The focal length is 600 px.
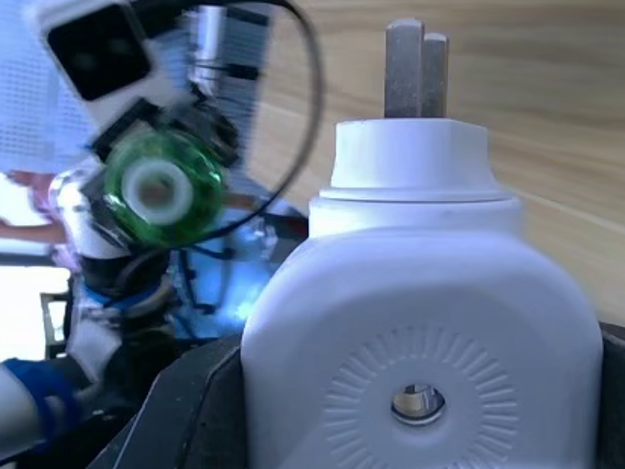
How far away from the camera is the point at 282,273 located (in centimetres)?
8.7

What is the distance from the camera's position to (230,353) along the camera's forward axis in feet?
0.289

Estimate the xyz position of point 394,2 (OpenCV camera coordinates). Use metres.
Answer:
(0.070, -0.197, 0.512)

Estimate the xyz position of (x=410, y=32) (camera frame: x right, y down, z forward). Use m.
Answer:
(0.017, -0.034, 0.100)

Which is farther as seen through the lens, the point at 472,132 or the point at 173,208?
the point at 173,208

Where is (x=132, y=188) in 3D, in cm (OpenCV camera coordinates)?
(-7.7, -1.9, 26.4)

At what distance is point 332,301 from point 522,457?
38 mm

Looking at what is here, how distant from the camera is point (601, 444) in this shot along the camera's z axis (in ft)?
0.282

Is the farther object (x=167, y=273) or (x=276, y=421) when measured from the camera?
(x=167, y=273)

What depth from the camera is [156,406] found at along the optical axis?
0.073 m

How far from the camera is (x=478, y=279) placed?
3.20 inches

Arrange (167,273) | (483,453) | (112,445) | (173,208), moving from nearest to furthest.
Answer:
(112,445)
(483,453)
(173,208)
(167,273)

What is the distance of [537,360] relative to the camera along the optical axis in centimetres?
8.2

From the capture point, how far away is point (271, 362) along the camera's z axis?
0.087 meters

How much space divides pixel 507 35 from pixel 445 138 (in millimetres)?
333

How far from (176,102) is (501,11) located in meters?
0.224

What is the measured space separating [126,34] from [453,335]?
26.6 cm

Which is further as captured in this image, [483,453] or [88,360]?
[88,360]

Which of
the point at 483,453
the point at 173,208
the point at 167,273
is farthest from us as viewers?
the point at 167,273

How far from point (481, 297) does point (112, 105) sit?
275 millimetres

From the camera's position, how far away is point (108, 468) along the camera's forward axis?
6.4cm

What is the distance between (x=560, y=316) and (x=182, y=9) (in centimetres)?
28.8

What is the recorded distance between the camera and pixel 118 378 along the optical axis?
1.515 ft
